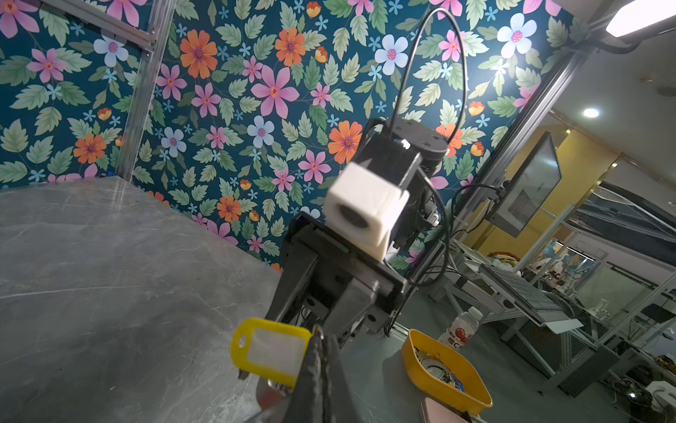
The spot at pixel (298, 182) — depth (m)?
0.760 m
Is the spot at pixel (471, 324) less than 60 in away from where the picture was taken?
yes
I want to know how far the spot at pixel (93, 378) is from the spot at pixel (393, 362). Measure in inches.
25.6 in
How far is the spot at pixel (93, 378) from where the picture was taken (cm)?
34.3 cm
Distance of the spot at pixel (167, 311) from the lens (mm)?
479 mm
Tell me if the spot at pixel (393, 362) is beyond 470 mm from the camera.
yes
